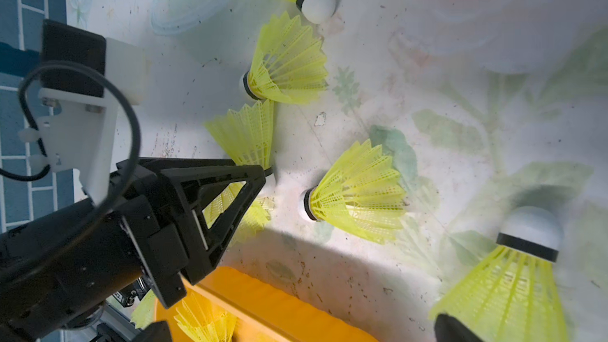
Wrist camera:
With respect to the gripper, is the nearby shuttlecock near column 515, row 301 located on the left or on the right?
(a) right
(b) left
a
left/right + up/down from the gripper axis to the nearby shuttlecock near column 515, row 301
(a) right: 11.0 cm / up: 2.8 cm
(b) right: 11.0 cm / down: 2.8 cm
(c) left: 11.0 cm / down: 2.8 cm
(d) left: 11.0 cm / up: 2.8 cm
b
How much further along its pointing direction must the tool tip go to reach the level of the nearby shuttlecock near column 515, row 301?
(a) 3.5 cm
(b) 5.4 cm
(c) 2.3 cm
a
